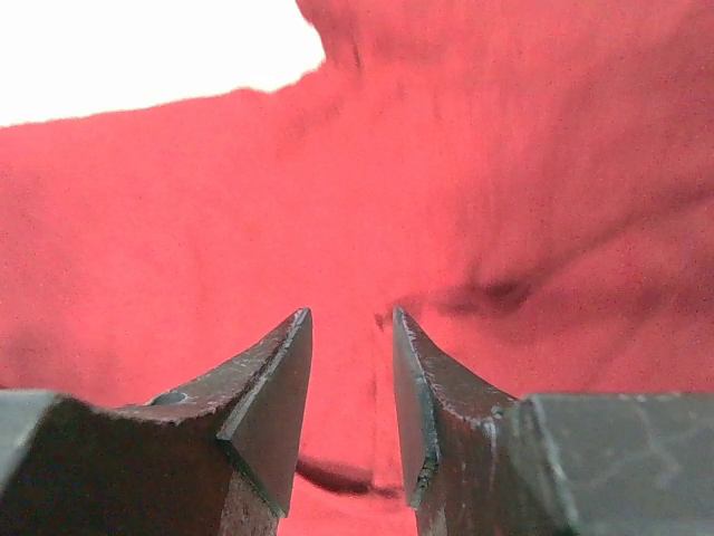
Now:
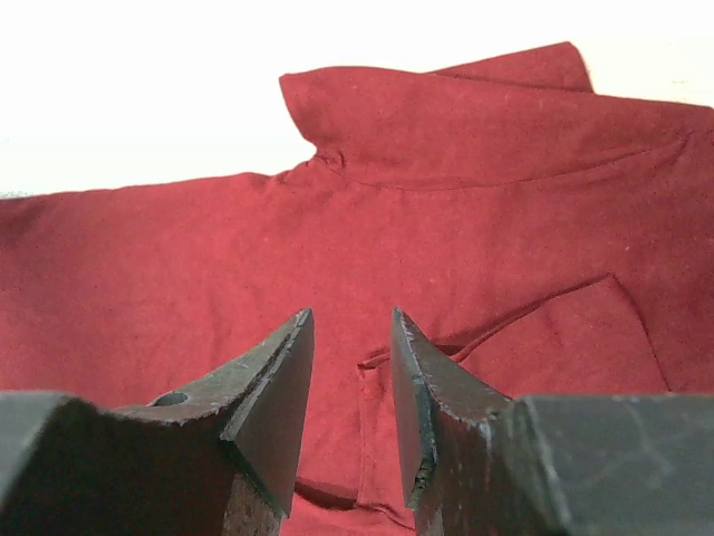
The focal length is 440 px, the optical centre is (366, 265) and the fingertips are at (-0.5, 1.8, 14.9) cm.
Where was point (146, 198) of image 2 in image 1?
[123, 127]
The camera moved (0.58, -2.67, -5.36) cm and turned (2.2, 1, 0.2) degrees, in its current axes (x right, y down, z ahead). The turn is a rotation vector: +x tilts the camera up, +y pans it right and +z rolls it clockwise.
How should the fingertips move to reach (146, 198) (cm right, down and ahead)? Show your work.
Same point in image 1: (123, 127)
Lens distortion: small
Without the rotation = (123, 127) rotated by (-2.2, -1, -0.2) degrees = (115, 145)
Parallax in y = 145 − 198 = -53 px
Pixels from centre = 145 − 265 = -120 px
Depth = (focal length × move down − pixels from centre × move ahead) ÷ parallax = (440 × (-2.67) − (-120) × (-5.36)) ÷ (-53) = (-1174.8 − 643.2) ÷ (-53) = -1818 ÷ (-53) = 34.3 cm
Right of the camera = (x − centre x) × depth ÷ focal length = (146 − 366) × 34.3 ÷ 440 = -17.1 cm
Down from the camera = (y − centre y) × depth ÷ focal length = (198 − 265) × 34.3 ÷ 440 = -5.2 cm
From the fingertips = (right, down, depth) − fingertips = (-17.1, -5.2, 34.3) − (-0.5, 1.8, 14.9) = (-16.6, -7.0, 19.4) cm
Would the fingertips close on that exact spot? no
